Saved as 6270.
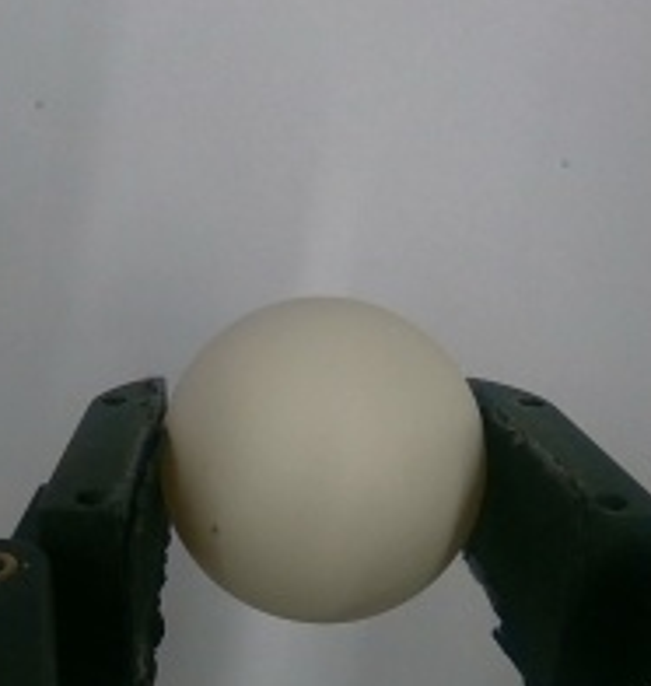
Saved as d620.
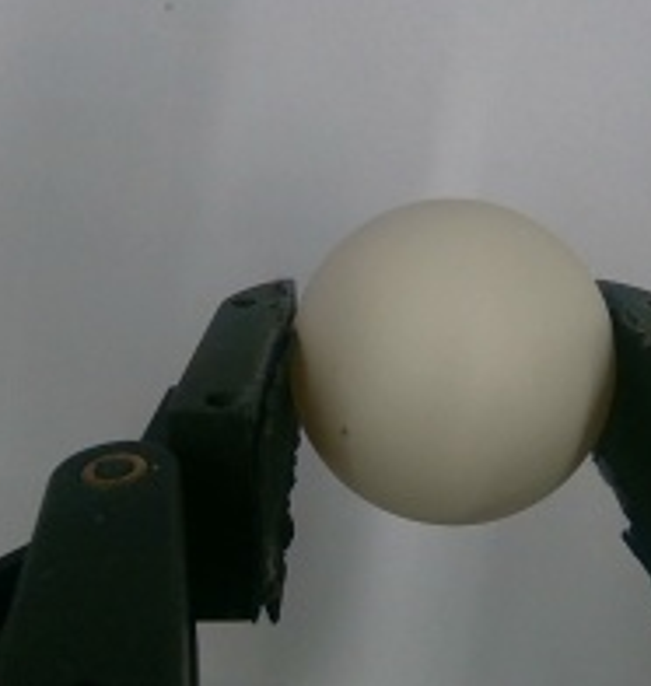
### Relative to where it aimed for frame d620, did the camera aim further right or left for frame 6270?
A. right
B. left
A

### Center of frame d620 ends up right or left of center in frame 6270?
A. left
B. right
A

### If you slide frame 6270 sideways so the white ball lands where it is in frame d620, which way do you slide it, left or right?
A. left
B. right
B

